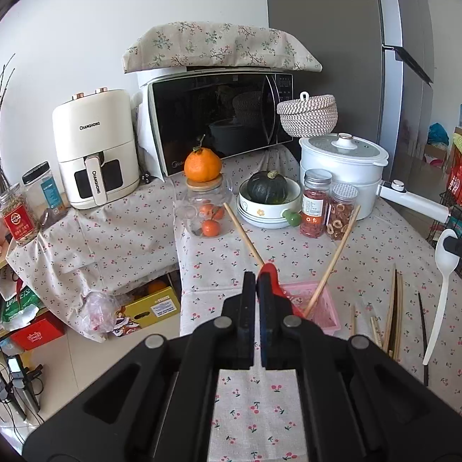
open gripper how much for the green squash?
95 millimetres.
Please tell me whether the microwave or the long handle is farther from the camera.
The microwave.
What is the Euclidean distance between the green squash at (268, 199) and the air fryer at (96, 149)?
437 millimetres.
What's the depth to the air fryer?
395 millimetres.
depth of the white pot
434 millimetres.
